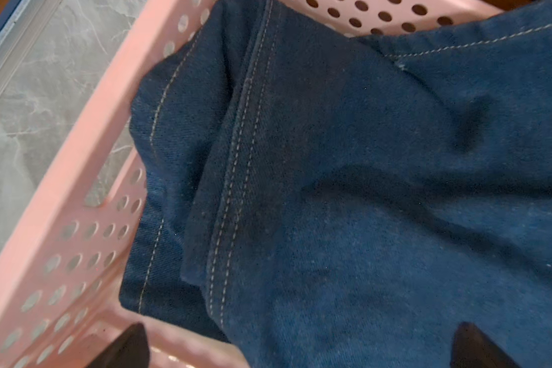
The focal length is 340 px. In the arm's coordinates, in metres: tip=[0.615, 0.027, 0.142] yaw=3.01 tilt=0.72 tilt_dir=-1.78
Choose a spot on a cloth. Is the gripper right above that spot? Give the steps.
Cloth: at (482, 173)
Spot straight below the gripper: (289, 307)
Offset right in the picture ≈ 0.104 m
Offset up in the picture ≈ 0.060 m
Picture right, in the arm's axes = (cos(yaw), sin(yaw)) = (cos(3.01), sin(3.01)) = (-0.991, 0.131)
Picture up, in the arm's axes = (-sin(yaw), cos(yaw)) = (-0.131, -0.991)
Move = offset right × picture right + offset up × picture up = 0.104 × (-0.991, 0.131) + 0.060 × (-0.131, -0.991) = (-0.111, -0.046) m
Target = tip + move = (0.615, 0.027) + (-0.111, -0.046) = (0.504, -0.019) m
Length of the move = √((-0.111)² + (-0.046)²) = 0.120 m
Lined up (within 0.02 m)? 0.120 ≥ 0.02, so no
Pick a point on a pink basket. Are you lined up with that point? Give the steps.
Pink basket: at (47, 314)
Spot straight below the gripper: (289, 307)
Offset right in the picture ≈ -0.110 m
Offset up in the picture ≈ -0.004 m
Picture right, in the arm's axes = (cos(yaw), sin(yaw)) = (cos(3.01), sin(3.01)) = (-0.991, 0.131)
Picture up, in the arm's axes = (-sin(yaw), cos(yaw)) = (-0.131, -0.991)
Move = offset right × picture right + offset up × picture up = -0.110 × (-0.991, 0.131) + (-0.004) × (-0.131, -0.991) = (0.110, -0.010) m
Target = tip + move = (0.615, 0.027) + (0.110, -0.010) = (0.725, 0.017) m
Length of the move = √(0.110² + (-0.010)²) = 0.110 m
Lined up (within 0.02 m)? 0.110 ≥ 0.02, so no
